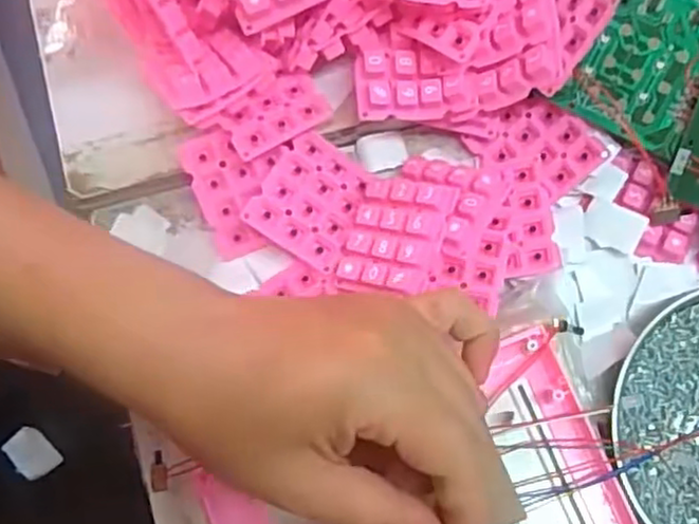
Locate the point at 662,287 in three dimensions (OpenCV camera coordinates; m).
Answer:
(0.156, 0.013, 0.345)

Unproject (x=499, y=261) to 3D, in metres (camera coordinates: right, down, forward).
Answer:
(0.071, 0.000, 0.334)

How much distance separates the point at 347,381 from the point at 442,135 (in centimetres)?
20.9

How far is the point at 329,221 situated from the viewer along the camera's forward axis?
1.187 ft

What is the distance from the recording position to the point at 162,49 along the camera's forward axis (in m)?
0.36

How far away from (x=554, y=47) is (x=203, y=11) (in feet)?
0.53

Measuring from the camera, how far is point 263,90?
360 millimetres

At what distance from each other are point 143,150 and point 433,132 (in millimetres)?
148

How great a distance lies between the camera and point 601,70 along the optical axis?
0.34 m

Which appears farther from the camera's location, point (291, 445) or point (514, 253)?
point (514, 253)

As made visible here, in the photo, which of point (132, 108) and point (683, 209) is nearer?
point (683, 209)

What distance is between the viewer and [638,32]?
336mm

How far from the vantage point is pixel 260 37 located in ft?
1.15

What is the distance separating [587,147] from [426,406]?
19.4cm

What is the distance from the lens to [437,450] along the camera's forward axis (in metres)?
0.21

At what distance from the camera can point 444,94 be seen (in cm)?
34.6

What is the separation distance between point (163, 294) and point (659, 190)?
24.7 cm

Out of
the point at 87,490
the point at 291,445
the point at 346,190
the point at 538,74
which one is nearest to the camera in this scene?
the point at 291,445

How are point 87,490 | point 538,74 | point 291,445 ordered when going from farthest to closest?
point 87,490
point 538,74
point 291,445

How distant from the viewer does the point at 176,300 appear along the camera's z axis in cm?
24.8

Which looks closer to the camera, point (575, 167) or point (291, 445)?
point (291, 445)

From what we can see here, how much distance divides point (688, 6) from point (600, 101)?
0.183 ft

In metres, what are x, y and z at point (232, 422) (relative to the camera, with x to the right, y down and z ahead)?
(-0.035, 0.049, 0.220)
